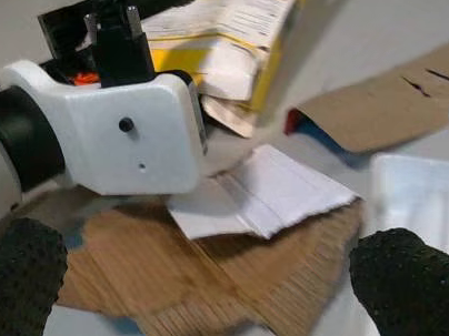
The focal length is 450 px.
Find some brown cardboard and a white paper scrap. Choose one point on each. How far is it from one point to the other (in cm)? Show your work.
Brown cardboard: at (401, 104), depth ≈ 24.4 cm
White paper scrap: at (271, 192), depth ≈ 19.4 cm
Offset in the image plane ≈ 9.5 cm
Depth offset = 24.4 - 19.4 = 5.0 cm
Distance = √(offset in the image plane² + depth offset²) = √(9.5² + 5.0²) = 10.7 cm
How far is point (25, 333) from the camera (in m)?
0.078
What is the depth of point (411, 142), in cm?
22.8
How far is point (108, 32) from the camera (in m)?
0.151
